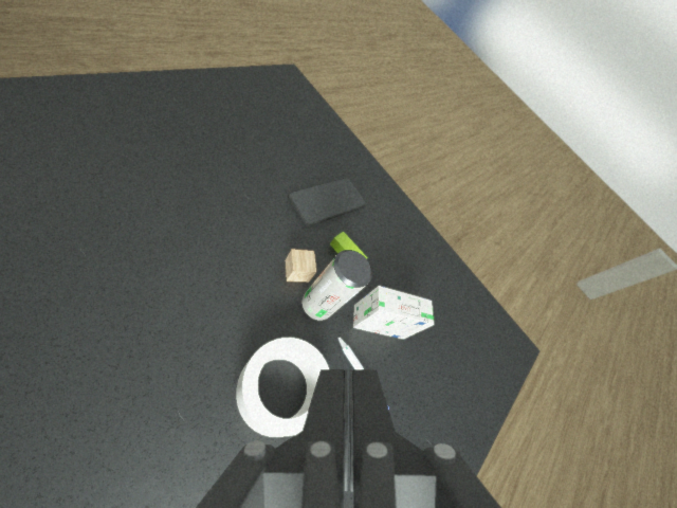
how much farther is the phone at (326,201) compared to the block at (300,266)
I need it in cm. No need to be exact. 13
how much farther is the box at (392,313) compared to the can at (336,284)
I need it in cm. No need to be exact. 6
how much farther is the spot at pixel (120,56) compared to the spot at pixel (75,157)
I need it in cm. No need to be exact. 115
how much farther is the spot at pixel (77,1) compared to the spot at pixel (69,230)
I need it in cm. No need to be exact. 126
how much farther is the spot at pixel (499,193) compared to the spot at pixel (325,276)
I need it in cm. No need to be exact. 212
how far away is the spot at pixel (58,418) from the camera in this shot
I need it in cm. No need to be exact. 31
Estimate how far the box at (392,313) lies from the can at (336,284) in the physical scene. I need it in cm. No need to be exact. 11
